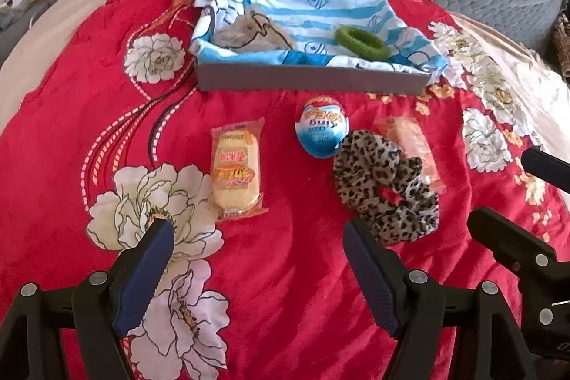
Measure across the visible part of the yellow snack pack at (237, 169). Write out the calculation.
Real span ~ 4.2 cm
Edge pixels: (210, 170), (260, 169)
Span in pixels = sqrt((260 - 210)**2 + (170 - 169)**2) = 50 px
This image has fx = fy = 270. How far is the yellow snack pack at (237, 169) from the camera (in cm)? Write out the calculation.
Distance = focal length * real span / span in pixels = 270 * 4.2 / 50 = 22.7 cm
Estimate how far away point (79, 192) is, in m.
0.20
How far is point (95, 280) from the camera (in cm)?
6.9
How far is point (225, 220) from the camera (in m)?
0.22
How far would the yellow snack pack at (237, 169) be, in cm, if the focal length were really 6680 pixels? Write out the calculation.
Distance = focal length * real span / span in pixels = 6680 * 4.2 / 50 = 561.1 cm
